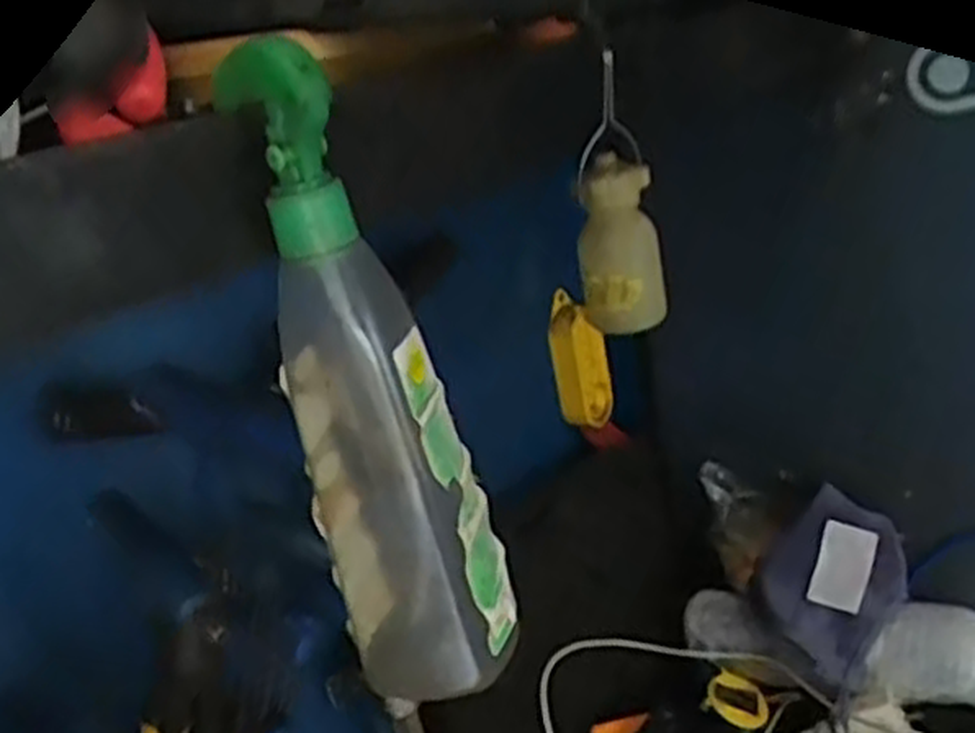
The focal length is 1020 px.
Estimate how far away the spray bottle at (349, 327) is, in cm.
36.5
